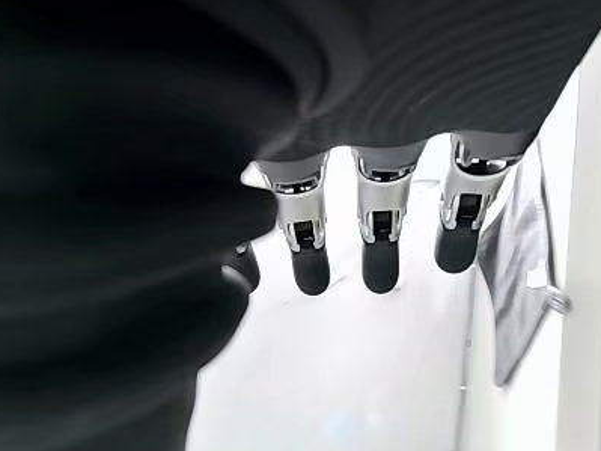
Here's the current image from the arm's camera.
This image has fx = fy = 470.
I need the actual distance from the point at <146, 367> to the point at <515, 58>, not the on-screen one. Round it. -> about 7 centimeters
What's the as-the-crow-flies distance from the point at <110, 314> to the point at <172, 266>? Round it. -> about 1 centimeter
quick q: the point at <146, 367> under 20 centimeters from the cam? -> yes
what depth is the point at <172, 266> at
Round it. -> about 7 centimeters
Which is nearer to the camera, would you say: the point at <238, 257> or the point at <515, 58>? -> the point at <515, 58>
